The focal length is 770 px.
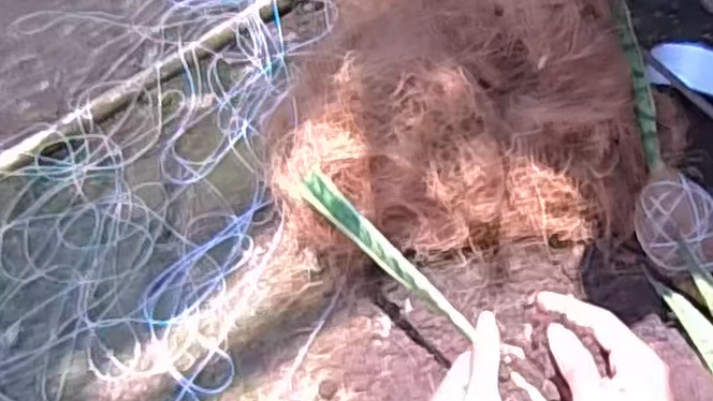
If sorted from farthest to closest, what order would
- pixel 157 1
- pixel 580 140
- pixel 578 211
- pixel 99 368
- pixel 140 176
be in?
pixel 157 1, pixel 140 176, pixel 99 368, pixel 578 211, pixel 580 140

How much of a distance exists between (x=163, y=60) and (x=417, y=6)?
0.978 ft

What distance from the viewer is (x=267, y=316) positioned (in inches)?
27.11

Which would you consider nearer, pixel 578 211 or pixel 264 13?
pixel 578 211

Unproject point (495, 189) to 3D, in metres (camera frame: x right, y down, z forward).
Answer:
(0.108, -0.009, 0.583)

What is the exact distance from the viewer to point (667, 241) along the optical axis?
0.591m

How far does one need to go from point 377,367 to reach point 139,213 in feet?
0.879

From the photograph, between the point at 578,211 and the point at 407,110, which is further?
the point at 578,211

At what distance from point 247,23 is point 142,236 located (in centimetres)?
24.5

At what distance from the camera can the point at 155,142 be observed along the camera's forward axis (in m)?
0.782

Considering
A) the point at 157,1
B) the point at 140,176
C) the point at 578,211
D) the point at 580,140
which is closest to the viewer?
the point at 580,140

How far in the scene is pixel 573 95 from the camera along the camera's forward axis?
0.573m

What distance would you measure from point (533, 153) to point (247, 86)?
0.330 meters

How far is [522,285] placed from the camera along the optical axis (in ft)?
2.148

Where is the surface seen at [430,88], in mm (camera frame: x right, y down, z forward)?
(55, -83, 556)

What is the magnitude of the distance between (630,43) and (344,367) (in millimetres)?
352

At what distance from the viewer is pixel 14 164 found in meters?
0.778

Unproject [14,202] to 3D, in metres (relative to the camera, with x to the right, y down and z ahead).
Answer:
(-0.318, -0.003, 0.775)

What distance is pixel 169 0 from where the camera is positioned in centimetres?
86.8

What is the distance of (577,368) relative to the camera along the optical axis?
0.446 meters

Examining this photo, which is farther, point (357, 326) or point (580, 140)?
point (357, 326)

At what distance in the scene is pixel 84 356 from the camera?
69.9cm

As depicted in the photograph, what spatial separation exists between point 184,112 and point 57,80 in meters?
0.145
